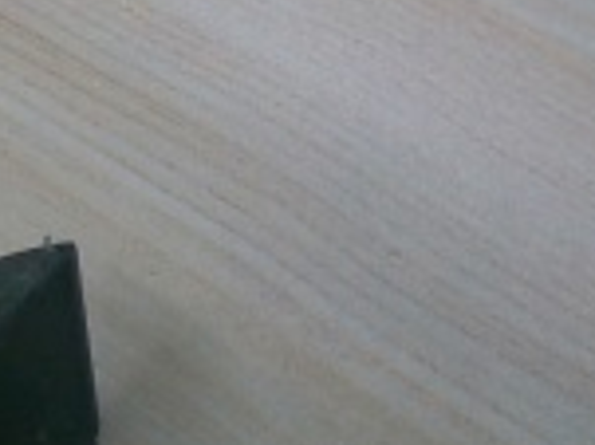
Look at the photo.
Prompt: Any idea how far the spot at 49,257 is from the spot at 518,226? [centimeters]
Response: 5.6 centimeters

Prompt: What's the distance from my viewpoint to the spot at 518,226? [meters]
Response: 0.107 meters

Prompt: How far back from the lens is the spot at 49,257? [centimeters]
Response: 8.2 centimeters

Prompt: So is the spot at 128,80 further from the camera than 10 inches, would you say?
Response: No

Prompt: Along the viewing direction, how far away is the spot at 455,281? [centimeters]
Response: 10.5 centimeters

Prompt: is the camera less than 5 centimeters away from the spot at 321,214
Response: No

